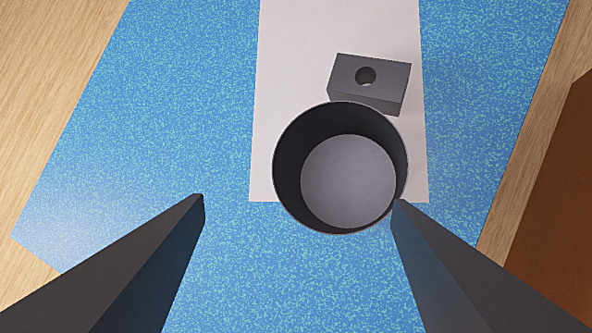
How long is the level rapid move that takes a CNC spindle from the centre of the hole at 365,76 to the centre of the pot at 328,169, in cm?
17.8
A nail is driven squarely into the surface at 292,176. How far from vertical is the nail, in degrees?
86
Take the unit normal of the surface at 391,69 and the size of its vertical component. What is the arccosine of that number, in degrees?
0
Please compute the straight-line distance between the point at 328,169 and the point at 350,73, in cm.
17.8
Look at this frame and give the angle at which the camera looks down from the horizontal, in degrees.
71
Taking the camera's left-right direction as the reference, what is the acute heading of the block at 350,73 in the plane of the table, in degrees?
18
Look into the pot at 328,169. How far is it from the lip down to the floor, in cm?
13.7
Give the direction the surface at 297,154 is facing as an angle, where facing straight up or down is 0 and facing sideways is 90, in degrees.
86
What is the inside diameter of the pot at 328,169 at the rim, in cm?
19.5
